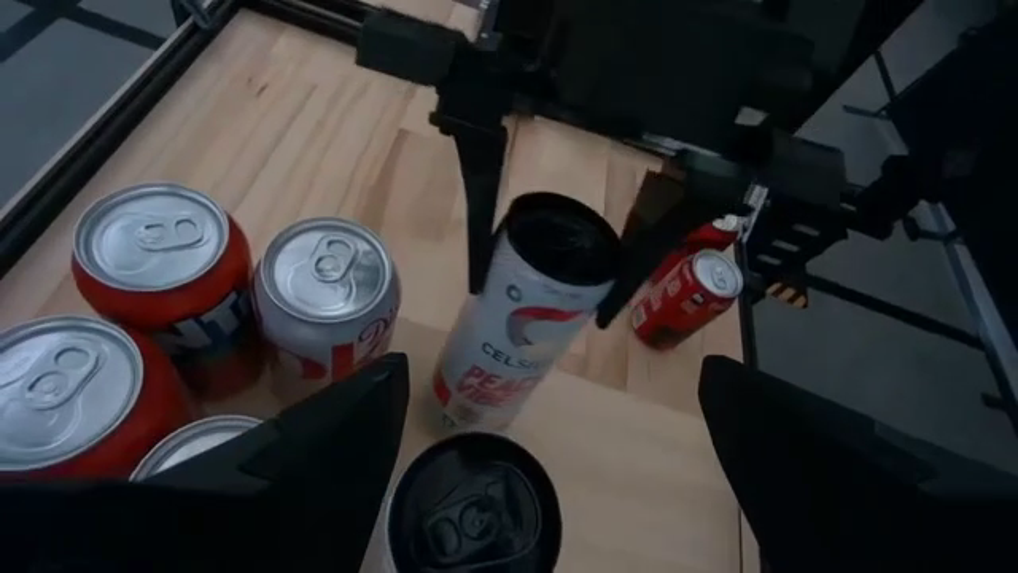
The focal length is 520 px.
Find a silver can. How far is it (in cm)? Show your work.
Pixel: (326, 279)
Edge pixels: (260, 319), (400, 288)
Apparent size = √((400 − 260)² + (319 − 288)²) = 143 px
Real size ≈ 5.9 cm
Depth = focal length × real size / apparent size = 520 × 5.9 / 143 = 21.5 cm
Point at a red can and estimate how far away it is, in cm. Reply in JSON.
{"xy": [697, 288], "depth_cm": 49.0}
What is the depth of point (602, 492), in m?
0.336
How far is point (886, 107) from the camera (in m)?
2.891
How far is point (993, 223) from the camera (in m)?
2.306
